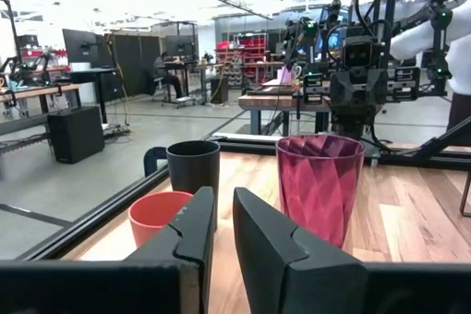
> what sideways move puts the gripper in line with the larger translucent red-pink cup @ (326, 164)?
right: 11 centimeters
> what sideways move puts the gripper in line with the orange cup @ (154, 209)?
left: 6 centimeters
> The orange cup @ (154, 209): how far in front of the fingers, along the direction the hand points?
21 centimeters
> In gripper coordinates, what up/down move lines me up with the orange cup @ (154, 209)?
down: 13 centimeters
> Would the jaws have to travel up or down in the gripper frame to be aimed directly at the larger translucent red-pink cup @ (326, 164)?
down
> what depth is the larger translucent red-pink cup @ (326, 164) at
28 centimeters
